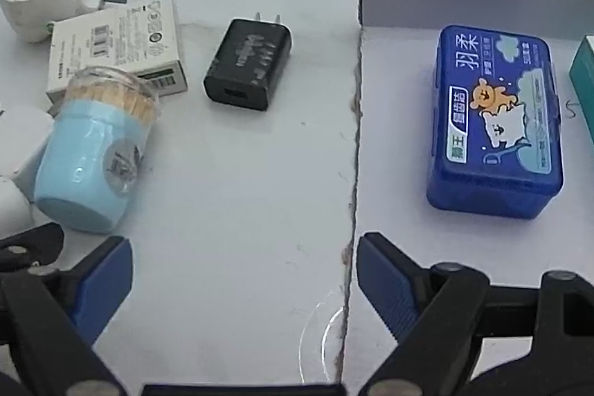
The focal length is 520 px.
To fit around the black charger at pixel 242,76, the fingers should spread 36 mm.
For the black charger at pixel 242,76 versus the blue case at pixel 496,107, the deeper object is the black charger.
